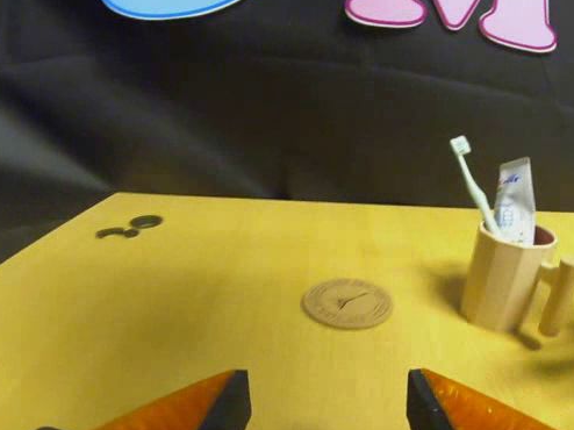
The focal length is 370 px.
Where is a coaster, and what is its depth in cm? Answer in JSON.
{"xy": [349, 305], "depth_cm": 34.5}
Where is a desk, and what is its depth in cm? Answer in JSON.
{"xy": [151, 331], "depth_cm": 27.8}
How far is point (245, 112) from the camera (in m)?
0.55
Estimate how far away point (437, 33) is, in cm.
49.6
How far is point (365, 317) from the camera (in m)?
0.33
